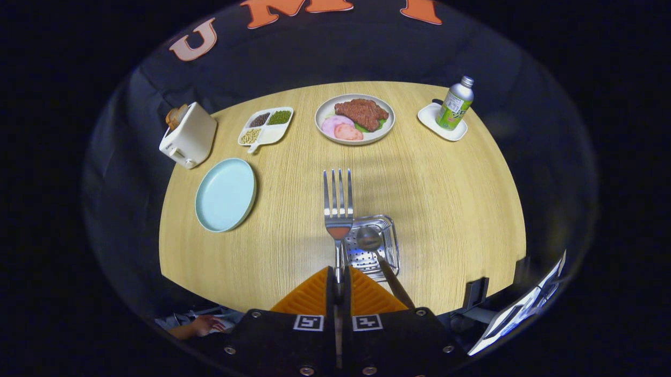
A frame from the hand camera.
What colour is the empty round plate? Light blue
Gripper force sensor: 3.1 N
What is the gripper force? The gripper force is 3.1 N.
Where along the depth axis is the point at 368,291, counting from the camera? 9.4 centimetres
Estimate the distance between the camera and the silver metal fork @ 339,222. 14.9 centimetres
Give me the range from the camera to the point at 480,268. 23.9 centimetres
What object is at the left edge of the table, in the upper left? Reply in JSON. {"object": "toaster"}
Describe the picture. A gripper holds a fork over a wooden table set with a plate of food, an empty plate, a toaster, a divided dish, a bottle on a small tray and a metal tray with a utensil.
